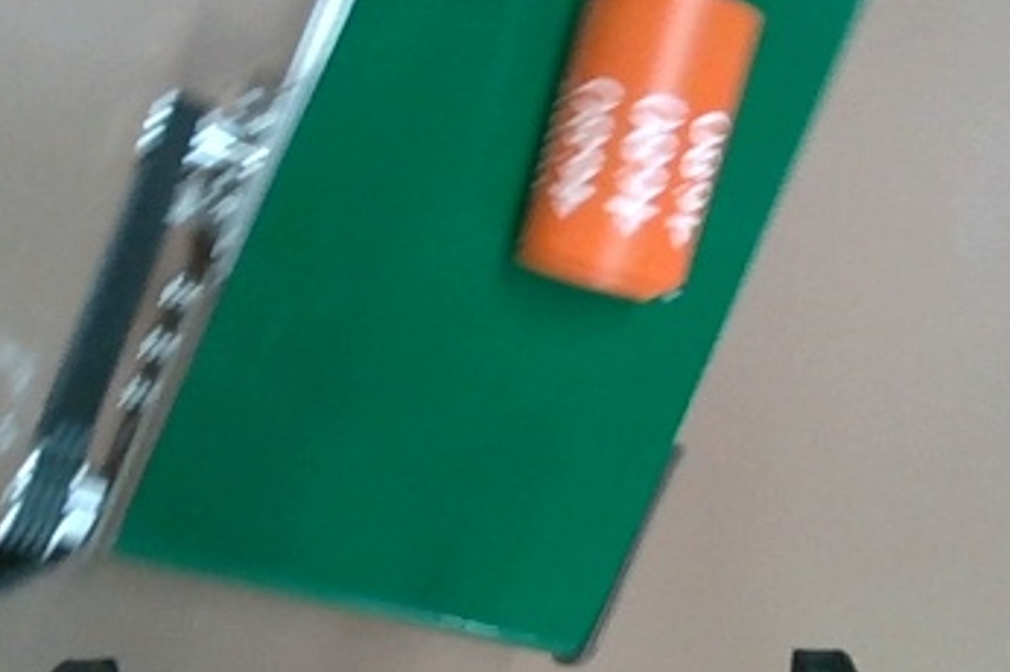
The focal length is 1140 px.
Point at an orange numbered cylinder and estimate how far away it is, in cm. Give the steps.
Position in the image: (658, 65)
Edges: (556, 110), (718, 159)
Apparent span = sqrt((718 - 556)^2 + (159 - 110)^2) = 169 px
Real span ≈ 4.6 cm
Depth = focal length * real span / apparent span = 1140 * 4.6 / 169 = 31.0 cm
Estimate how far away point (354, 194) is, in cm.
30.1
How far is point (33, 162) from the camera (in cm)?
33.3
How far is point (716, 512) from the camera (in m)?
0.46
